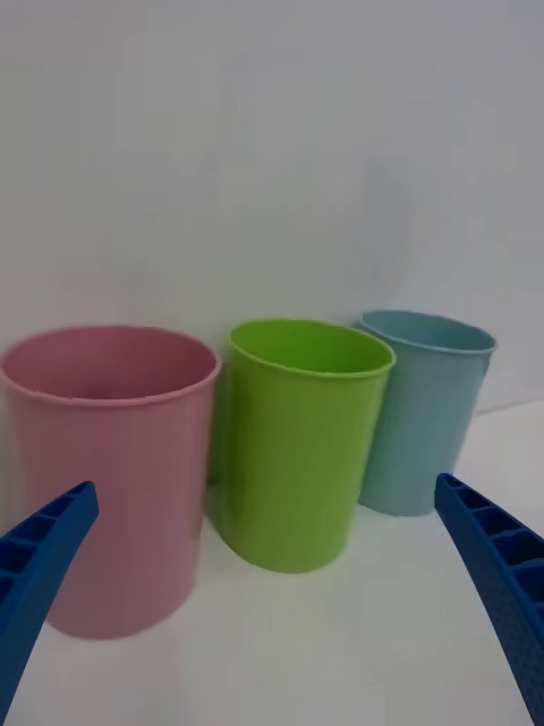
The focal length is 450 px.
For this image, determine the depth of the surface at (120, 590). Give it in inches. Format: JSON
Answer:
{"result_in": 13.6}
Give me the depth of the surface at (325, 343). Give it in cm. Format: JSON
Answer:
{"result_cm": 50.2}
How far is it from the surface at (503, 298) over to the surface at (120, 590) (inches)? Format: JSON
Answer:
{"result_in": 26.5}
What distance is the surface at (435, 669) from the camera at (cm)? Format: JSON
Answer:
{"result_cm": 36.8}
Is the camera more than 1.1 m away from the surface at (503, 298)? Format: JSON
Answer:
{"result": false}
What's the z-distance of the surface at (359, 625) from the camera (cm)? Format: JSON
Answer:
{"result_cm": 40.0}
